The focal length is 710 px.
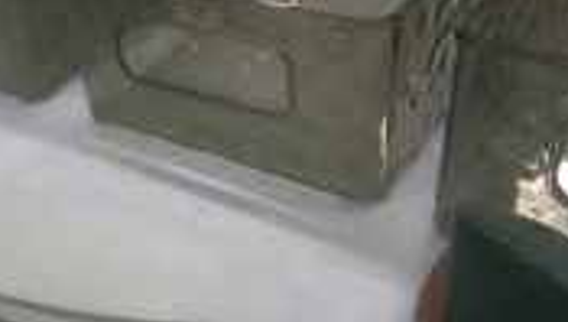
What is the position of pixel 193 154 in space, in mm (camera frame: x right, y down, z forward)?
(-40, -3, 311)

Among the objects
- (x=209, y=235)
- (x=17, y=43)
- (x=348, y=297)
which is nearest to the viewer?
(x=348, y=297)

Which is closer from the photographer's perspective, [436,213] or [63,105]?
[436,213]

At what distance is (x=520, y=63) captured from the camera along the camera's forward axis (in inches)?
8.25

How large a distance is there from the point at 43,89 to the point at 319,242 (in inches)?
6.94

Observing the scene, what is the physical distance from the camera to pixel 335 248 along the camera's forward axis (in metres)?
0.26

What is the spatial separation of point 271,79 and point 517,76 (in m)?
0.09

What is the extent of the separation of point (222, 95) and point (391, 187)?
7.5 centimetres

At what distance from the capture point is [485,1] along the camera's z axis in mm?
230

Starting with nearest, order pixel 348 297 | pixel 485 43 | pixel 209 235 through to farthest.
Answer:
pixel 485 43, pixel 348 297, pixel 209 235

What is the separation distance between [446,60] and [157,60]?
11.3 cm

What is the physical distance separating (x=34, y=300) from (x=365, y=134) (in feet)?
0.44

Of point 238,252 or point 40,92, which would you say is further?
point 40,92

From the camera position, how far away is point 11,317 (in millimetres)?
234

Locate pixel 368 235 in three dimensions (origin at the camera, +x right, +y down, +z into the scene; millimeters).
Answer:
(29, 27, 268)

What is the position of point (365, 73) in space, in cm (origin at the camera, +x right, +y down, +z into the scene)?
(2.5, -2.9, 24.5)

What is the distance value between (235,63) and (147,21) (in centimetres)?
4.0

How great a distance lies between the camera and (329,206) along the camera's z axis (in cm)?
28.1

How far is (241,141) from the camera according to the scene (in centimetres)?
29.3

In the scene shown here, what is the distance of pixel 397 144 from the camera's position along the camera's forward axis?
10.91 inches

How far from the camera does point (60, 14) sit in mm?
347

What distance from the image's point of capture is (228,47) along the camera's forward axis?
0.27m

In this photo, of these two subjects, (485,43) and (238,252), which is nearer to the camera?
(485,43)
